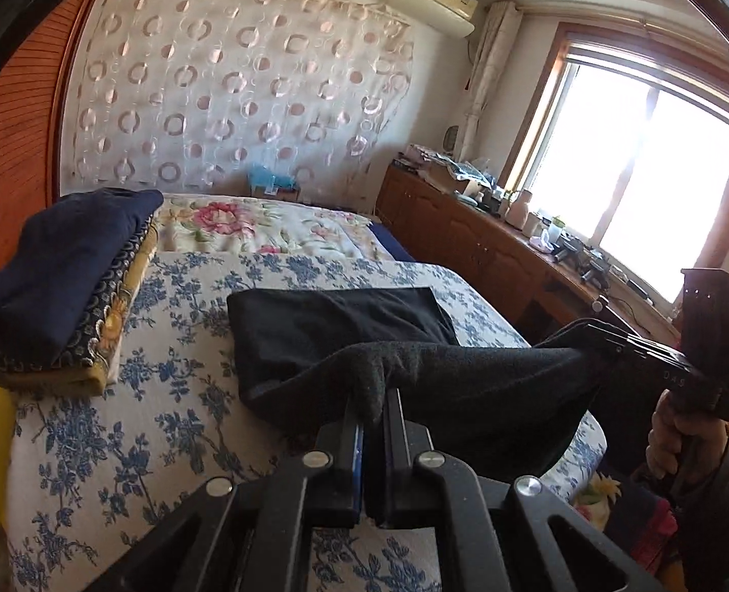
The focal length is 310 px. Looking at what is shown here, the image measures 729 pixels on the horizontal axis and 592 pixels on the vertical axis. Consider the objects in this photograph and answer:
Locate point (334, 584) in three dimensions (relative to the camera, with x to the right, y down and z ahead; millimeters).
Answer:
(-21, 181, 134)

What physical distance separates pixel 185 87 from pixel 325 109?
0.943 m

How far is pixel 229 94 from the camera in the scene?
1.507 meters

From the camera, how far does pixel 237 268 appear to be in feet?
1.323

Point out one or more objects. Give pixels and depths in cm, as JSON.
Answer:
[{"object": "blue-flowered bed cover", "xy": [122, 437], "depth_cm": 16.4}, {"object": "floral quilt", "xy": [255, 223], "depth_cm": 116.5}, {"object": "cluttered wooden cabinet", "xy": [479, 238], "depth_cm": 159.7}, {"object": "black garment", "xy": [337, 326], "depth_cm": 31.6}]

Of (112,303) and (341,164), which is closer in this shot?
(112,303)

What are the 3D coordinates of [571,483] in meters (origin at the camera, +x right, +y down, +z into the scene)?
(0.227, 0.202, 0.242)

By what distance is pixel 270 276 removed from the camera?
414mm

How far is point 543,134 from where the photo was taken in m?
1.650

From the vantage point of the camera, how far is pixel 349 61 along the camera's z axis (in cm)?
165.7

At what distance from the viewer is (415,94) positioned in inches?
78.58

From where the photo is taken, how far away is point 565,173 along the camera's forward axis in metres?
1.573

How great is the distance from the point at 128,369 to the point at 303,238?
102.3 centimetres

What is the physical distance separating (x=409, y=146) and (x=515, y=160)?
2.554 ft

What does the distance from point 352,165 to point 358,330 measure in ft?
6.819

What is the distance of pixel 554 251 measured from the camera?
1.407 m

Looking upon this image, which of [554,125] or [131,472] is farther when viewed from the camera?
[554,125]

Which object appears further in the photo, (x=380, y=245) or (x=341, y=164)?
(x=341, y=164)
